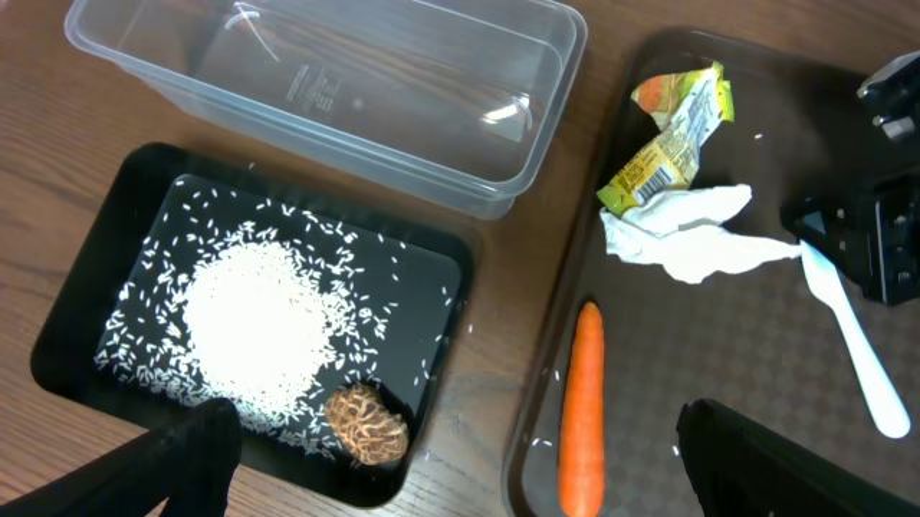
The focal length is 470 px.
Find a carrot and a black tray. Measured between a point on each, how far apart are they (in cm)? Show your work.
Carrot: at (582, 410), depth ≈ 31.4 cm
Black tray: at (86, 308), depth ≈ 34.0 cm
Gap across the image ≈ 36.4 cm
Depth gap = 34.0 − 31.4 = 2.6 cm
Total distance = √(gap across the image² + depth gap²) = √(36.4² + 2.6²) = 36.5 cm
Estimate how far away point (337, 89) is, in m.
0.39
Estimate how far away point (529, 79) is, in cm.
35.9
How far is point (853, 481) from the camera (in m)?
0.06
